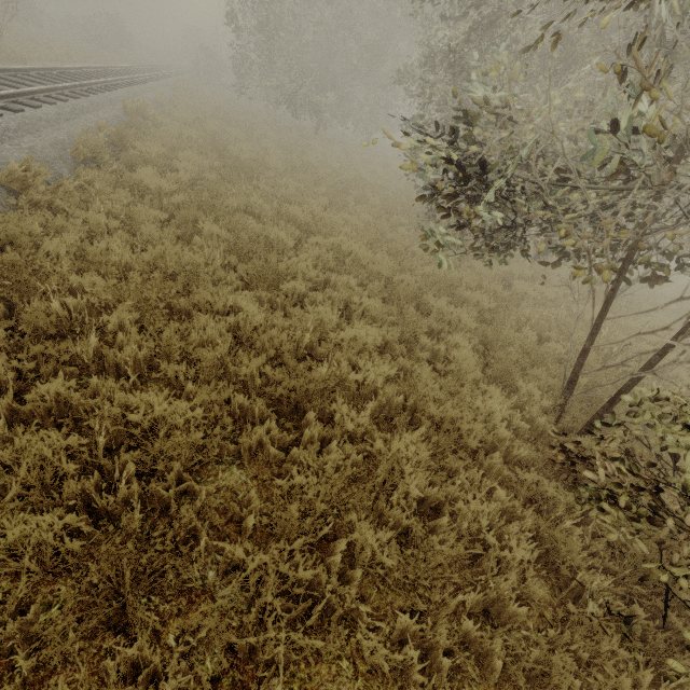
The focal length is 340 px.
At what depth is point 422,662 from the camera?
7.97ft

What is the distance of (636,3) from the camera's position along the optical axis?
312 cm

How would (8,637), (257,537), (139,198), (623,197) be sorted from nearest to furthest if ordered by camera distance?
1. (8,637)
2. (257,537)
3. (623,197)
4. (139,198)

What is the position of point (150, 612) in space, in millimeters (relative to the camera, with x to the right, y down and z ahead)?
(-1263, 1738, 2238)

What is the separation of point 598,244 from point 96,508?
17.1 feet

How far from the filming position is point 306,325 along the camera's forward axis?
15.3 feet

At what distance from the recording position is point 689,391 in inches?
248

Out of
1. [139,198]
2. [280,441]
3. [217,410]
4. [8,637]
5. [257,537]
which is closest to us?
[8,637]

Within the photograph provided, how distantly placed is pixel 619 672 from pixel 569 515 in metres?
1.11

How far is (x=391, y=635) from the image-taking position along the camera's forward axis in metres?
2.51

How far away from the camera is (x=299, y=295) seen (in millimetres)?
6160

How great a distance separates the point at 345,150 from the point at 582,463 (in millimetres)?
22953

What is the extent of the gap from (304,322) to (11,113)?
9.01m

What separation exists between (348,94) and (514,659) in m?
29.8

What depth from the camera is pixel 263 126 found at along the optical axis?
20.6 metres

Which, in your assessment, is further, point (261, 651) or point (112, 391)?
point (112, 391)

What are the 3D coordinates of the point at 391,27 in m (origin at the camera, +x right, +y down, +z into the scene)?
(2.94, -19.87, 21.59)

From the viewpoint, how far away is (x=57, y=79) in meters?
12.6

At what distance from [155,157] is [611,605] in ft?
36.8

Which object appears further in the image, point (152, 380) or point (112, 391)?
point (152, 380)

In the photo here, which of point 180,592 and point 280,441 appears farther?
point 280,441

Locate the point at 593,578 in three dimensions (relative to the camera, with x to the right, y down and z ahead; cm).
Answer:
(212, 199, 294)
